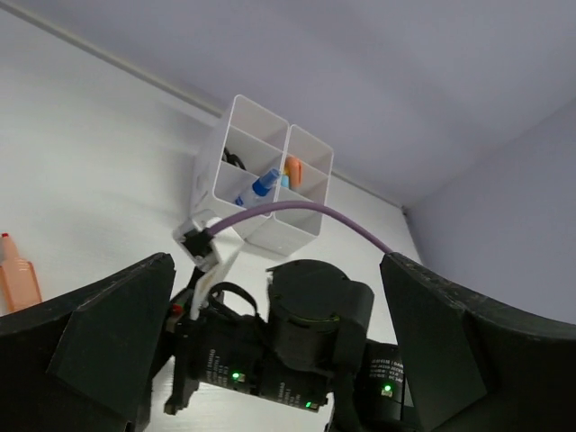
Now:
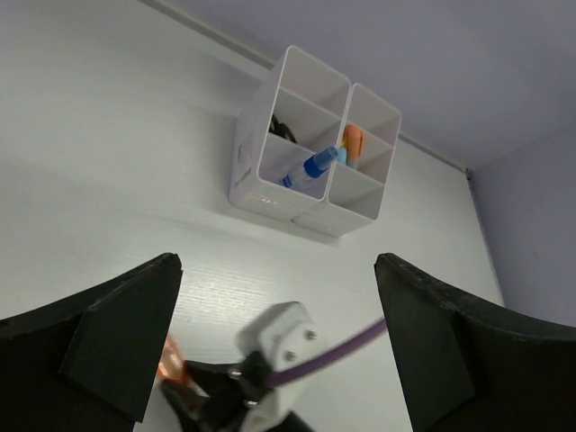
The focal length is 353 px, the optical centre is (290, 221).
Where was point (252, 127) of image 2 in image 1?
[208, 159]
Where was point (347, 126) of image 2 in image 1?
[288, 157]
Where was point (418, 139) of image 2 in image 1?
[356, 180]
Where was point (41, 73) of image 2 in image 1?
[26, 115]
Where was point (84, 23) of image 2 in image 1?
[63, 79]
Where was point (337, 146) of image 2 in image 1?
[279, 171]
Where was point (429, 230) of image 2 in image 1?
[371, 254]
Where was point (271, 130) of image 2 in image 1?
[224, 160]
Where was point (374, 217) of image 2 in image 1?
[317, 233]
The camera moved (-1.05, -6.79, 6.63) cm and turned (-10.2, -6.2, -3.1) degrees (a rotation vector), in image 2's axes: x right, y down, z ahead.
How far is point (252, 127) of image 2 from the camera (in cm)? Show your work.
In image 1: (208, 159)
Lens distortion: small
With the camera's turn undone = (208, 159) rotated by (10.2, 6.2, 3.1) degrees = (250, 90)
Shift in y = 90 − 127 = -37 px
Pixels from centre = 90 − 221 = -131 px
Depth = (focal length × move down − pixels from centre × move ahead) / shift = (353 × (-6.79) − (-131) × 6.63) / (-37) = (-2396.87 − (-868.53)) / (-37) = -1528.34 / (-37) = 41.3 cm
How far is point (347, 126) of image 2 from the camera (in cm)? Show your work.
In image 1: (288, 157)
Lens distortion: small
With the camera's turn undone = (288, 157) rotated by (10.2, 6.2, 3.1) degrees = (333, 90)
Shift in y = 90 − 126 = -36 px
Pixels from centre = 90 − 221 = -131 px
Depth = (focal length × move down − pixels from centre × move ahead) / shift = (353 × (-6.79) − (-131) × 6.63) / (-36) = (-2396.87 − (-868.53)) / (-36) = -1528.34 / (-36) = 42.5 cm
